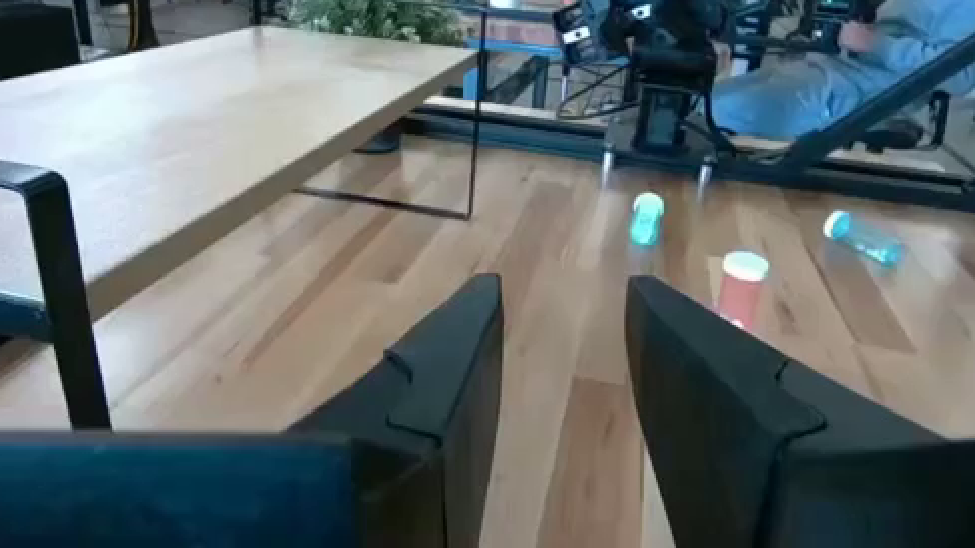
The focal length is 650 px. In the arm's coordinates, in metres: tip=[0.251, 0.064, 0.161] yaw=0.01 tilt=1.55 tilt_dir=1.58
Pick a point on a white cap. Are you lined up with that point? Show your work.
White cap: at (745, 265)
Going straight down, the gripper lands: below the image
Error right in the image: about 0.140 m
Error up in the image: about 0.263 m
Image right, in the arm's axes = (cos(yaw), sin(yaw)) = (cos(0.01), sin(0.01)) = (1.000, 0.010)
Image up, in the arm's axes = (-sin(yaw), cos(yaw)) = (-0.010, 1.000)
Move = error right * image right + error up * image up = 0.140 * (1.000, 0.010) + 0.263 * (-0.010, 1.000) = (0.137, 0.264) m
Target = tip + move = (0.251, 0.064) + (0.137, 0.264) = (0.388, 0.328) m
Length of the move = sqrt(0.137^2 + 0.264^2) = 0.297 m
Lined up (within 0.02 m)? 0.297 >= 0.02, so no
